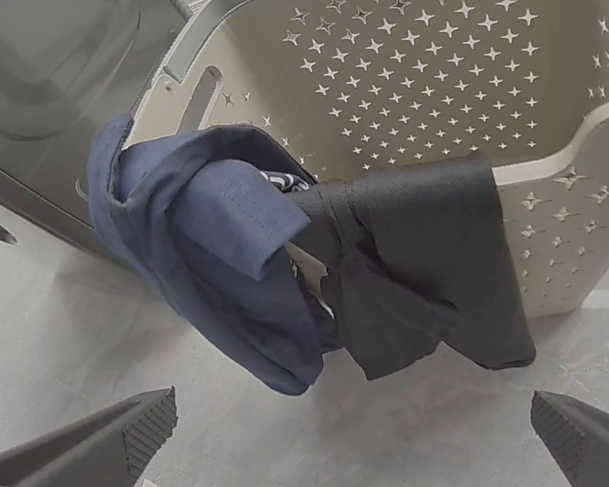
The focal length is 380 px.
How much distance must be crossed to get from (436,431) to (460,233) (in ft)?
1.053

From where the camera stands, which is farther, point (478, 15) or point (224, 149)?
point (478, 15)

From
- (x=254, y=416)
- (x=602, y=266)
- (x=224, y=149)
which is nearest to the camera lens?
(x=224, y=149)

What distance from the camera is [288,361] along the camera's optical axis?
360mm

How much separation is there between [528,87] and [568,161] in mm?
293

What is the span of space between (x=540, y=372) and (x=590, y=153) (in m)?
0.330

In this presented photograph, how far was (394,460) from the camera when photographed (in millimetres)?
406

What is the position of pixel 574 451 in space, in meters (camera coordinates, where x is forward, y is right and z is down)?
(0.079, 0.068, 0.056)

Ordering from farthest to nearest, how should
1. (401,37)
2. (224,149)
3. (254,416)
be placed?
(254,416) > (401,37) > (224,149)

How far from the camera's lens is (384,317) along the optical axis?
0.826 feet

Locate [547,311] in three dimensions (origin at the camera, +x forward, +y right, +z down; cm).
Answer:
(36.9, 26.2, 8.0)

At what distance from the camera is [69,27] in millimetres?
379

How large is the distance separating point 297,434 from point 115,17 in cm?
59.1

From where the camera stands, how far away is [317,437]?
46.0 cm

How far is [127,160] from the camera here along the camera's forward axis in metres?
0.211

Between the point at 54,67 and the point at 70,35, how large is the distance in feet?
0.156

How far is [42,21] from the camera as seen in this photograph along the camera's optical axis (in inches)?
13.69

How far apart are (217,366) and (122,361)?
0.229m

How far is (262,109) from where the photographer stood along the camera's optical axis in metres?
0.408

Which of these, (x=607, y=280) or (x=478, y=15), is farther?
(x=607, y=280)

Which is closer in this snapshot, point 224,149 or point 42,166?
point 224,149

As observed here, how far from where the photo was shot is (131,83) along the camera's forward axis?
46.7 cm

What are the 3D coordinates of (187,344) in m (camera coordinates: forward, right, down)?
(0.620, -0.194, 0.168)
